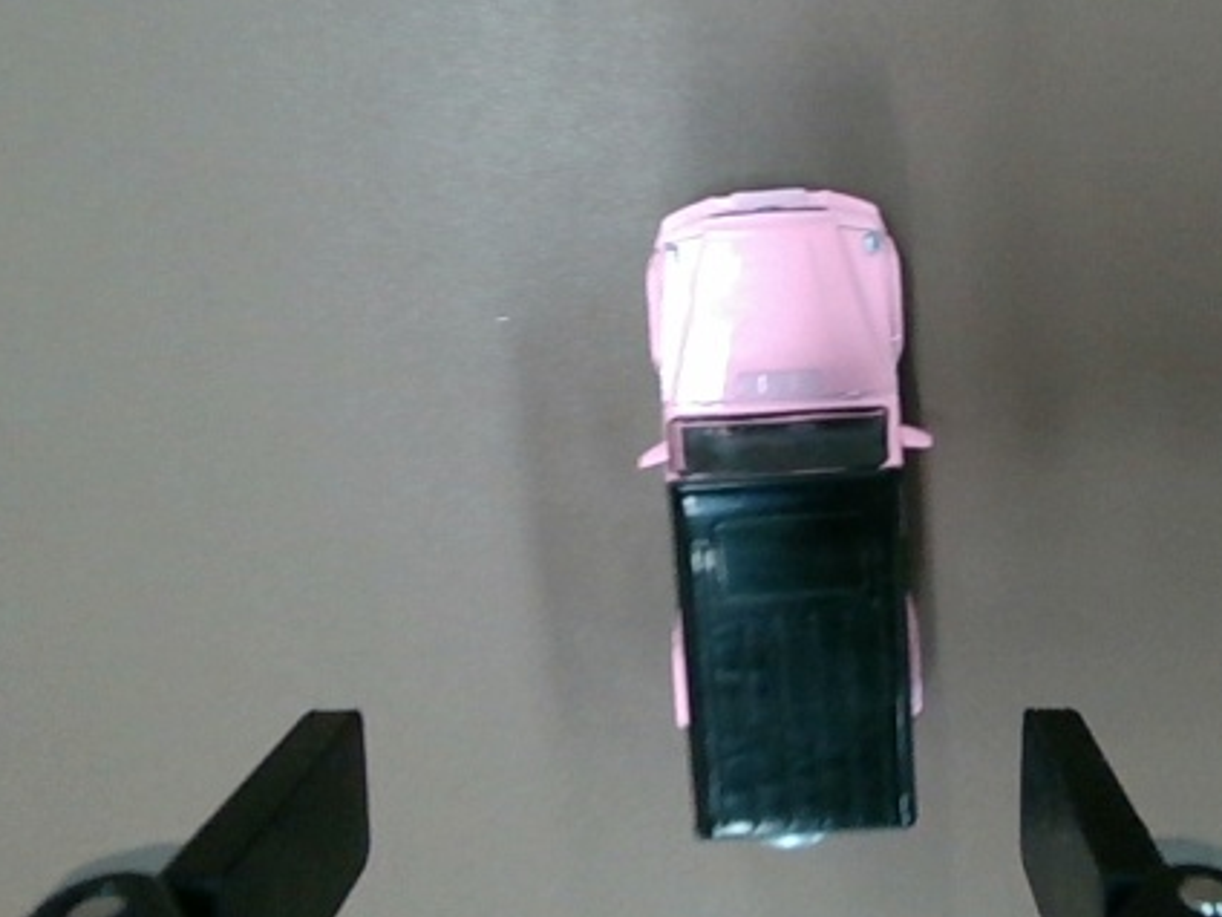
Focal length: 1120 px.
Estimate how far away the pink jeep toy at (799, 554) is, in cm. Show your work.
Actual size ≈ 12.1 cm
Edges: (748, 195), (839, 829)
Size in the image = √((839 − 748)² + (829 − 195)²) = 640 px
Depth = focal length × actual size ÷ size in the image = 1120 × 12.1 ÷ 640 = 21.2 cm
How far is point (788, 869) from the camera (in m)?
0.257
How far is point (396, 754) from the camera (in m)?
0.255
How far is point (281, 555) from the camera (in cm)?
25.0
